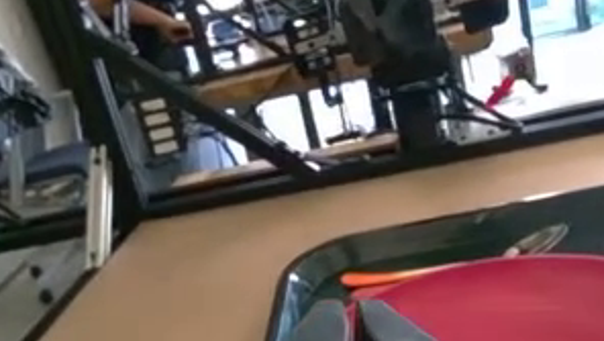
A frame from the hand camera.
Quick one: depth of pixel (545, 317)?
(A) 737 millimeters
(B) 120 millimeters
(C) 402 millimeters
(D) 219 millimeters
Answer: (C)
Please determine how far apart pixel (545, 317) and pixel (270, 190) are.
(A) 502 millimeters
(B) 932 millimeters
(C) 271 millimeters
Answer: (A)
I want to know how far pixel (447, 176) is from the camera.
(A) 422 millimeters
(B) 773 millimeters
Answer: (B)
What distance separates pixel (303, 288) from pixel (447, 176)?
(A) 135 millimeters
(B) 613 millimeters
(C) 288 millimeters
(D) 1308 millimeters
Answer: (C)
Tell me how far into the scene pixel (496, 252) sits, measured from the camera.
(A) 553 millimeters
(B) 267 millimeters
(C) 62 millimeters
(D) 129 millimeters
Answer: (A)
